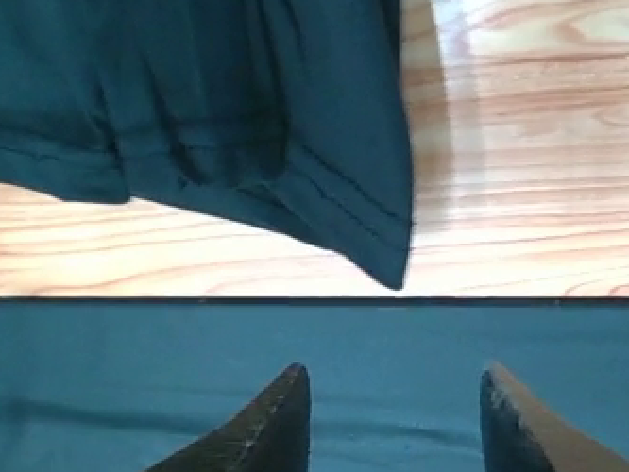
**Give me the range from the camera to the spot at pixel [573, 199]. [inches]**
7.0

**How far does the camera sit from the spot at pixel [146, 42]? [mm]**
196

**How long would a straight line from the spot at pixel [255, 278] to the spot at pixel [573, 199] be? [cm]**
10.2

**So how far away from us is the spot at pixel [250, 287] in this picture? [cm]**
23.8

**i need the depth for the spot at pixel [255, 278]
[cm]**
23.4

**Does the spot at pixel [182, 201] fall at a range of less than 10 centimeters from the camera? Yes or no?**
no

